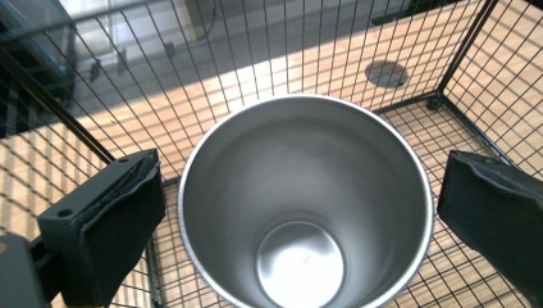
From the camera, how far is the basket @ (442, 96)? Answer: 11.1 in
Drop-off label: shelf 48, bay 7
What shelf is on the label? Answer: Shelf 48
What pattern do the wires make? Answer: The wires form a grid.
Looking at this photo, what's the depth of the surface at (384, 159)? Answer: 4.3 in
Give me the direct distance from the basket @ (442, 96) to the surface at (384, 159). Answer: 8.8 in
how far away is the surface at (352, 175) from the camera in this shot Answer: 5.0 in
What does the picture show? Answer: An open, empty-looking silver metal cup sits in a black wire basket on a light wooden surface, with dark gripper jaws on either side.
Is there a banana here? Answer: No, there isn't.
